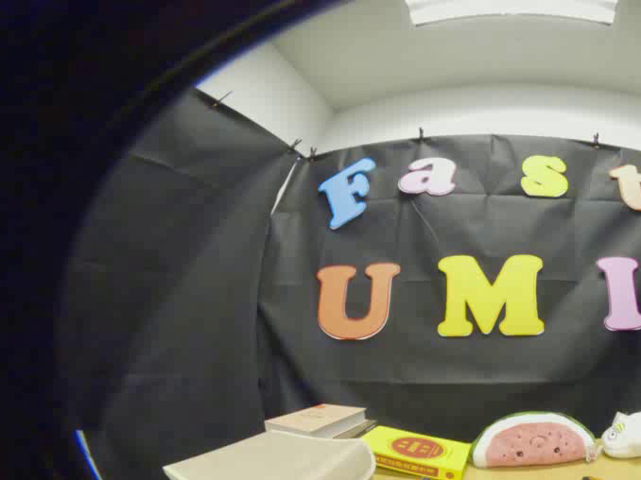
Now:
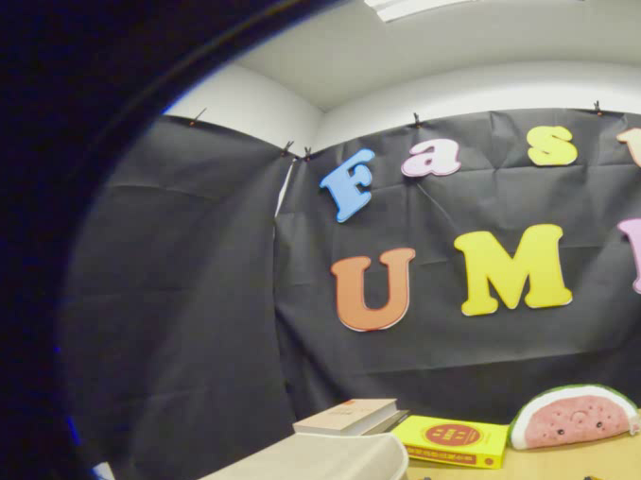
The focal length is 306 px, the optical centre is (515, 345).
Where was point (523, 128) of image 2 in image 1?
[520, 156]
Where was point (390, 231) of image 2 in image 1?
[379, 244]
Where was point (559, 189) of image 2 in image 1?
[545, 221]
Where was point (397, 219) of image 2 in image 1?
[387, 233]
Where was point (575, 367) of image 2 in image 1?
[538, 395]
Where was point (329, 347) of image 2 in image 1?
[305, 350]
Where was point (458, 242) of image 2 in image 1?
[442, 263]
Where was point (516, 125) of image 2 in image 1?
[514, 151]
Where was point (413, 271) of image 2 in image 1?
[396, 287]
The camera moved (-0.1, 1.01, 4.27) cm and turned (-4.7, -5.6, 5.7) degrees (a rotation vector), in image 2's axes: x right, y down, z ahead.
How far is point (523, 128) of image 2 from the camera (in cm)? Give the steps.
In image 1: (520, 156)
Lens distortion: too large to triangulate
Estimated depth: about 93.0 cm
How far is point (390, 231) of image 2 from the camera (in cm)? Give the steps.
In image 1: (379, 244)
Lens distortion: too large to triangulate
Estimated depth: about 99.0 cm
